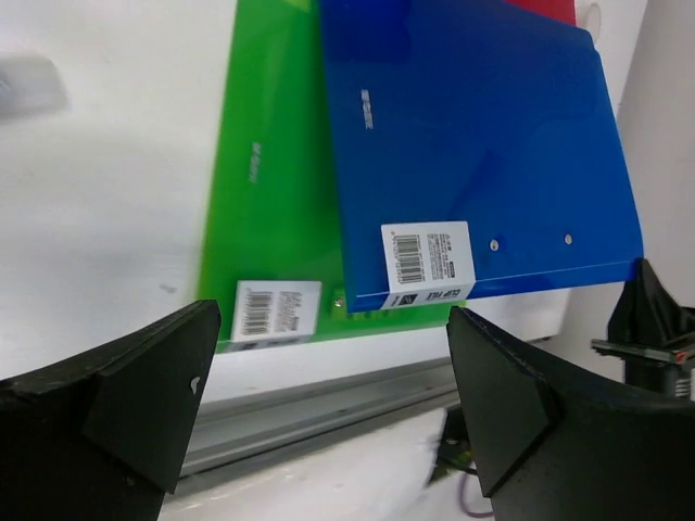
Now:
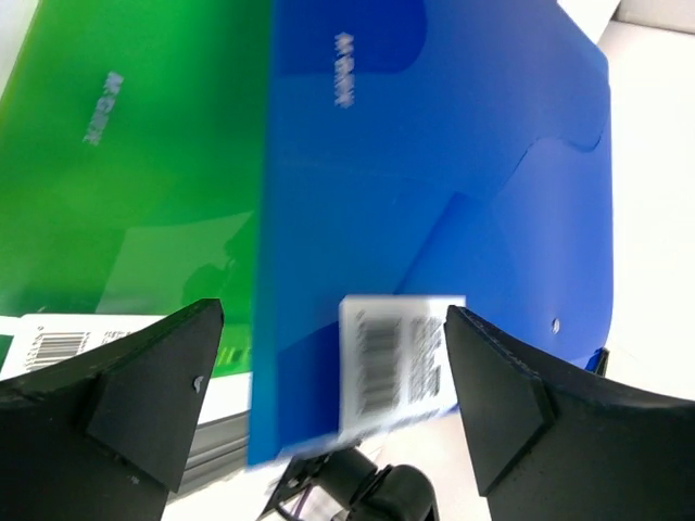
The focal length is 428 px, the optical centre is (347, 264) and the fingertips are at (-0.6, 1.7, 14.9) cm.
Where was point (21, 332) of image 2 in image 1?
[240, 291]
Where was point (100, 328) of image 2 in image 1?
[277, 289]
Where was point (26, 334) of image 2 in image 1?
[241, 293]
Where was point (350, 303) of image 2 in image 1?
[385, 228]
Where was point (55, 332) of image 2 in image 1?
[256, 292]
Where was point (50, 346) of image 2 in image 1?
[255, 300]
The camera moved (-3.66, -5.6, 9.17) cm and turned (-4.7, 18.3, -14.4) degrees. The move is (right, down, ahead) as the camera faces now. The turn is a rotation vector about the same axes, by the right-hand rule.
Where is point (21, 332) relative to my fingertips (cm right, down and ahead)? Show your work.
In image 1: (240, 291)
Lens distortion: small
With the camera's turn undone = (240, 291) rotated by (4.7, -18.3, 14.4) degrees = (78, 207)
Shift in y = 207 − 332 = -125 px
Pixels from centre = 207 − 264 = -57 px
Depth = (focal length × move down − pixels from centre × move ahead) ÷ shift = (428 × (-5.6) − (-57) × 9.17) ÷ (-125) = (-2396.8 − (-522.69)) ÷ (-125) = -1874.11 ÷ (-125) = 15.0 cm
Right of the camera ≈ -11.6 cm
Down from the camera ≈ 2.4 cm
Offset = (right, down, depth) − fingertips = (-11.6, 2.4, 15.0) − (-0.6, 1.7, 14.9) = (-11.0, 0.7, 0.1) cm
Between the fingers? no
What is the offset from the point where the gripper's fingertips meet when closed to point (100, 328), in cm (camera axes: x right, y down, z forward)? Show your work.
In image 1: (277, 289)
Lens distortion: small
With the camera's turn undone = (277, 289) rotated by (4.7, -18.3, 14.4) degrees = (125, 216)
Shift in y = 216 − 328 = -112 px
Pixels from centre = 216 − 264 = -48 px
Depth = (focal length × move down − pixels from centre × move ahead) ÷ shift = (428 × (-5.6) − (-48) × 9.17) ÷ (-112) = (-2396.8 − (-440.16)) ÷ (-112) = -1956.64 ÷ (-112) = 17.5 cm
Right of the camera = (x − centre x) × depth ÷ focal length = (100 − 347) × 17.5 ÷ 428 = -10.1 cm
Down from the camera = (y − centre y) × depth ÷ focal length = (328 − 264) × 17.5 ÷ 428 = 2.6 cm
Offset = (right, down, depth) − fingertips = (-10.1, 2.6, 17.5) − (-0.6, 1.7, 14.9) = (-9.5, 0.9, 2.6) cm
Between the fingers? no
